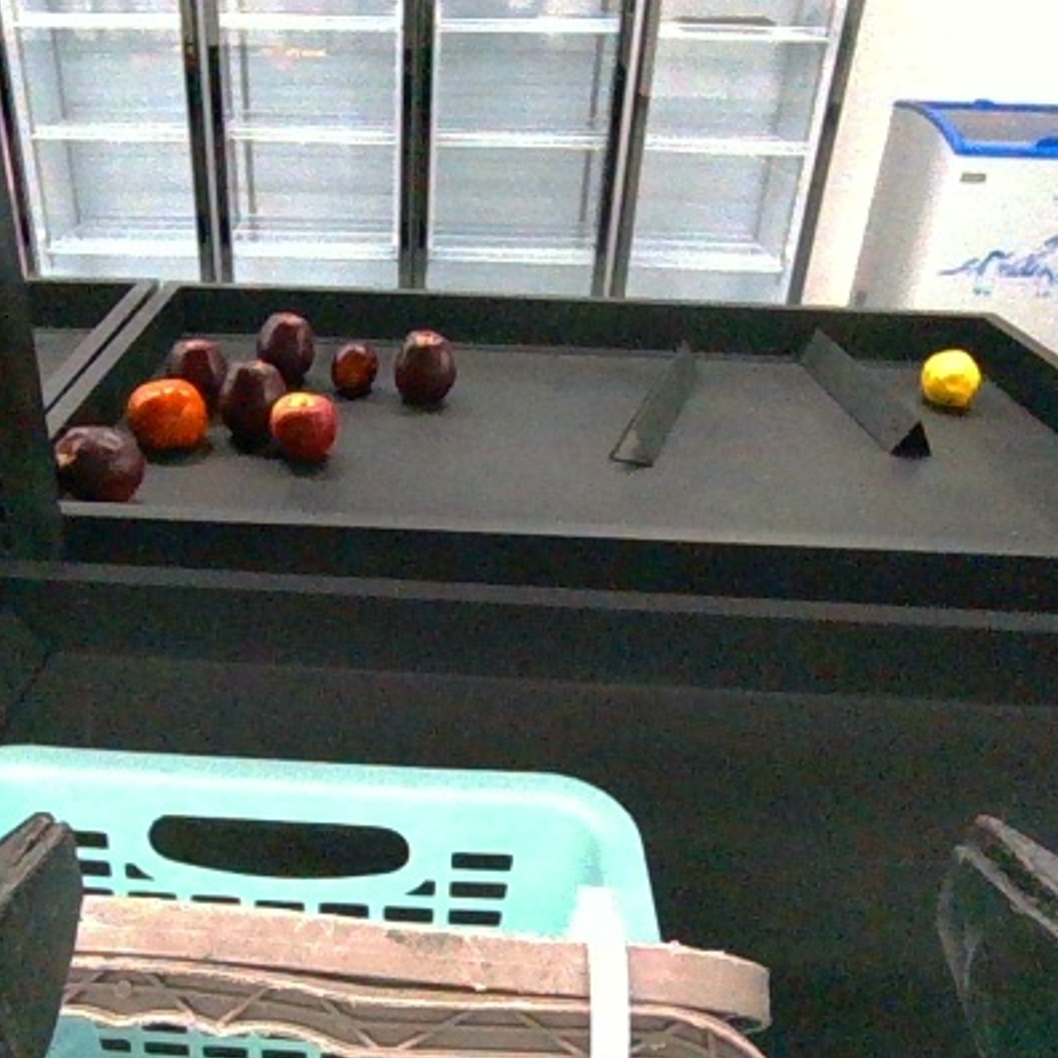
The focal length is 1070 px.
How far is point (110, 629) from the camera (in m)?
0.840
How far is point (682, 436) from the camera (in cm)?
130.1
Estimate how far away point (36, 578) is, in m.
0.823
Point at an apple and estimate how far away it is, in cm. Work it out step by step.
Position in the image: (305, 420)
Edge pixels: (271, 427), (337, 427)
Size in the image = 337 - 271 = 66 px
Actual size: about 7.4 cm
Distance = focal length * actual size / size in the image = 1070 * 7.4 / 66 = 120.0 cm
